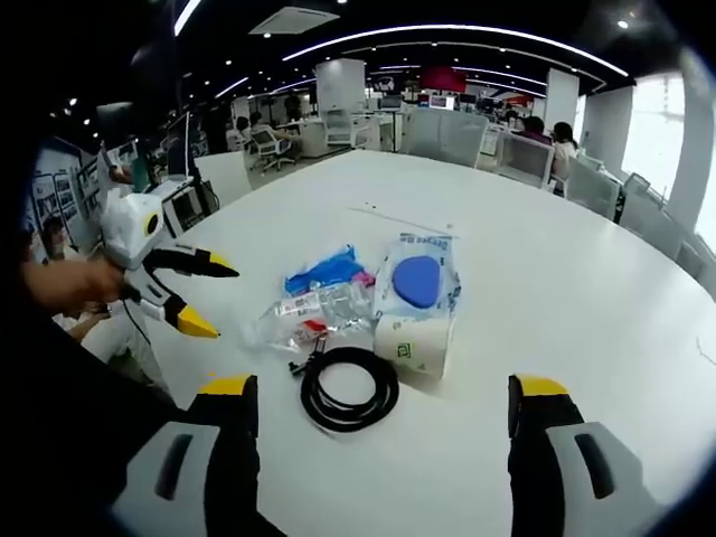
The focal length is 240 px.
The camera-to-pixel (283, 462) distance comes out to 18.3cm.
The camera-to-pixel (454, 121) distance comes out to 97.5cm.
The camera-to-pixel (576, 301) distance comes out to 34.7cm.
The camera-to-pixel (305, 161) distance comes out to 373.5cm.
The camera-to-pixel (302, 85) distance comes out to 398.4cm.
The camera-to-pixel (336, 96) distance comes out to 397.7cm.
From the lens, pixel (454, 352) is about 29.3cm away.
